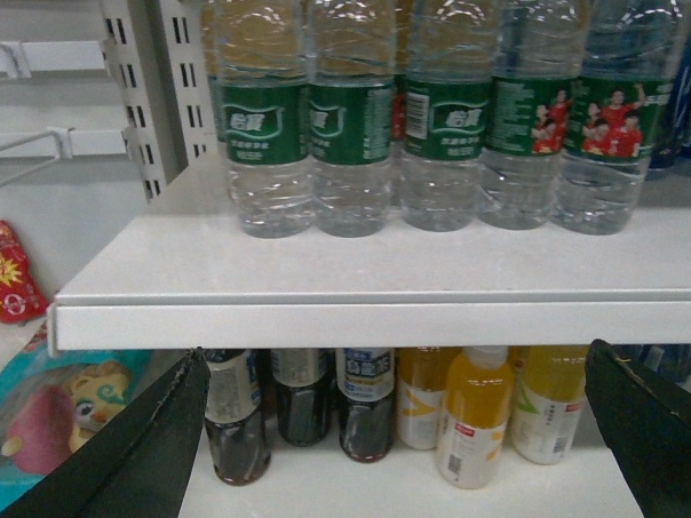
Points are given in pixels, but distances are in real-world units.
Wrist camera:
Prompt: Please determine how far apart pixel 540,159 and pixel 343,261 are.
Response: Around 16.5 centimetres, point to point.

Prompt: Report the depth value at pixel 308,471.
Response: About 51.0 centimetres.

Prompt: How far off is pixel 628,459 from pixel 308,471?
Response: Looks like 47.8 centimetres.

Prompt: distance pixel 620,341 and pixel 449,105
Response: Just about 19.4 centimetres.

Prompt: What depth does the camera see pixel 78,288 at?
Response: That's 30.5 centimetres.

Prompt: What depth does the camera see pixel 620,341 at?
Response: Roughly 29.1 centimetres from the viewpoint.

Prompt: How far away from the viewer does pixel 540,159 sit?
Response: It's 34.0 centimetres away.

